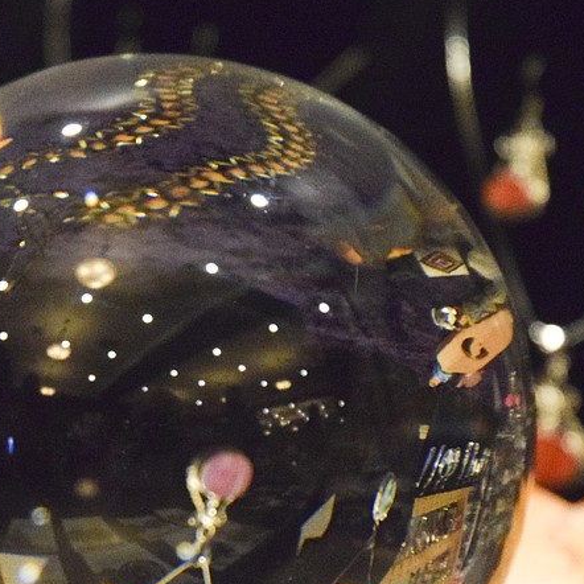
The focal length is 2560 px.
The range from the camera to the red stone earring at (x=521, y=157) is 71.6 cm.
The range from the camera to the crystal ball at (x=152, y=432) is 48.3 cm.
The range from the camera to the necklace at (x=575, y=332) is 71.7 cm.
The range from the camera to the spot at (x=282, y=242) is 49.4 cm.
